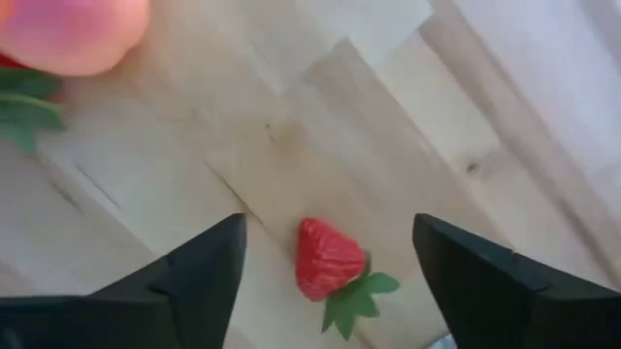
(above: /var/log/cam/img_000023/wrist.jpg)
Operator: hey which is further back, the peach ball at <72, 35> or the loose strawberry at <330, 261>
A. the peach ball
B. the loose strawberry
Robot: B
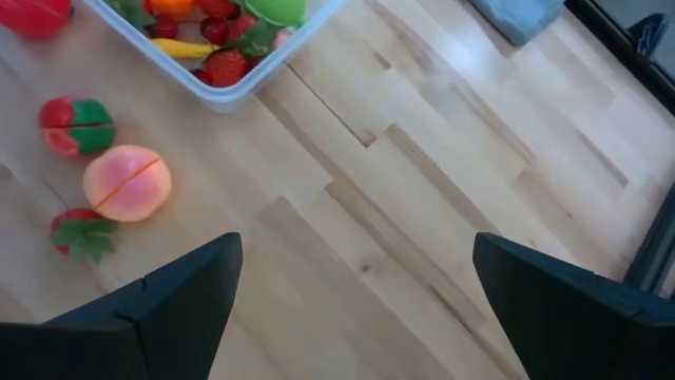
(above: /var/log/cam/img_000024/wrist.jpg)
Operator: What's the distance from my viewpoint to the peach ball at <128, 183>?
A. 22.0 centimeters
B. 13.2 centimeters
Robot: A
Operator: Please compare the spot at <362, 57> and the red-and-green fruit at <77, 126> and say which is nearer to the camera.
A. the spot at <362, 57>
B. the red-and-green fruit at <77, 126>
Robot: B
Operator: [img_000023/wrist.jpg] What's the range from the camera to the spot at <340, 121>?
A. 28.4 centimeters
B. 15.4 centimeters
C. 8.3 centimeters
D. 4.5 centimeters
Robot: B
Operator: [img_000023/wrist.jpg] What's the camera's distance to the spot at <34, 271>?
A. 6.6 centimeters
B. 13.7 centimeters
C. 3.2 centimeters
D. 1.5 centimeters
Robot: B
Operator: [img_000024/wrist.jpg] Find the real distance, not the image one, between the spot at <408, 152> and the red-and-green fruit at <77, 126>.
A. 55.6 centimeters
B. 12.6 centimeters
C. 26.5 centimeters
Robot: C
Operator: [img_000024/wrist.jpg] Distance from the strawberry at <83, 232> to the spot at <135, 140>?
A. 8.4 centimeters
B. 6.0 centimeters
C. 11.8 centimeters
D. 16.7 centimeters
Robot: A
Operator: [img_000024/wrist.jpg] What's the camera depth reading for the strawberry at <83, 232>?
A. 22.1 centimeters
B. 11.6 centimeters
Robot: A
